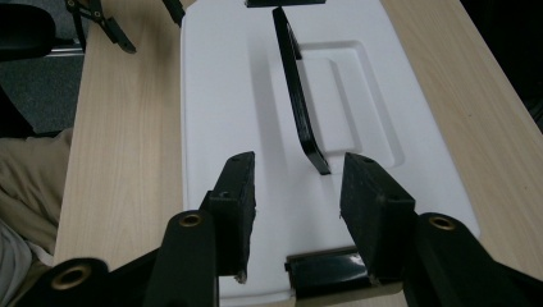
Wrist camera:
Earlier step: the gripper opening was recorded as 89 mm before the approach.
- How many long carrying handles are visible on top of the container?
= One handle
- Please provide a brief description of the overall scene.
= A white container with a long black handle and black latches rests on a light wooden table. Two black gripper fingers extend over it from the lower edge of the view. Part of a seated person's clothing and a dark chair are visible on the left.
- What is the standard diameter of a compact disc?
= 120 mm
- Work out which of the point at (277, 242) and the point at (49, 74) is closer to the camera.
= point at (277, 242)
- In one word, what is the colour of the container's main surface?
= White
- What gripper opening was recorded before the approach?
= 89 mm
